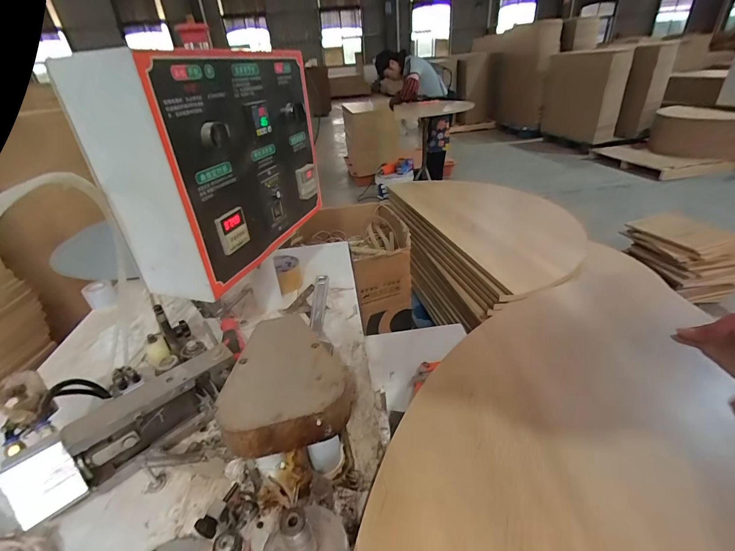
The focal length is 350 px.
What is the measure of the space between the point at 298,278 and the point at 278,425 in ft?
1.318

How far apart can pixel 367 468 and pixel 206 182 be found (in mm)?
370

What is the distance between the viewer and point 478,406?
40.4 centimetres

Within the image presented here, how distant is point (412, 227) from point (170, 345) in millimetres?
1185

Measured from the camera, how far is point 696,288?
5.127 ft

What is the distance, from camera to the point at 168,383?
39.9 cm

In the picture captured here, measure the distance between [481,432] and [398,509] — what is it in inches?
4.79

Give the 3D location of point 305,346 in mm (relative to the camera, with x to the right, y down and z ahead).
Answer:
(-68, 77, 384)

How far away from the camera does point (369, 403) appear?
45.3cm

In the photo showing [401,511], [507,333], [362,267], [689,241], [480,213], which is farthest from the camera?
[689,241]

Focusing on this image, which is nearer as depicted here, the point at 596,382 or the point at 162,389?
the point at 162,389

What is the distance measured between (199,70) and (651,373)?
64.3 cm

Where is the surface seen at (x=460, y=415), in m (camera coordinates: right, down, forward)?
(0.105, 0.158, 0.395)

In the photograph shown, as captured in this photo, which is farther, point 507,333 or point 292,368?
point 507,333

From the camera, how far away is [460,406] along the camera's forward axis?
403 mm

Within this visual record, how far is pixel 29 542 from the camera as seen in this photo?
0.329m

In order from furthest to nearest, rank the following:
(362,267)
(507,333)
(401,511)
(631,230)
(631,230)
(362,267)
(507,333)
(401,511)

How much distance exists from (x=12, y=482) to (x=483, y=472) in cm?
44.1

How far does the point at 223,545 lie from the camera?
0.211 meters

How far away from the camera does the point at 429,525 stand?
302 millimetres

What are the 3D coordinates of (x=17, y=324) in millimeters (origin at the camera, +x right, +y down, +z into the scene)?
(-963, 134, 966)

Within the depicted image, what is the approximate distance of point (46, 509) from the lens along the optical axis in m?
0.324
